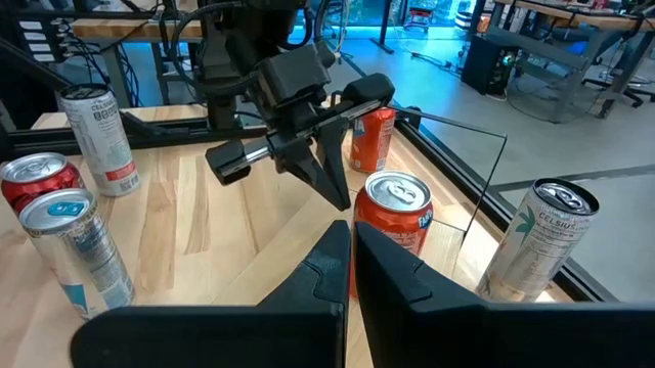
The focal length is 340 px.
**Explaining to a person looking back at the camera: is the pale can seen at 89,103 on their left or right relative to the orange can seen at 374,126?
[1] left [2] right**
2

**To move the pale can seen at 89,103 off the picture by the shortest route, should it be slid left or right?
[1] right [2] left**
2

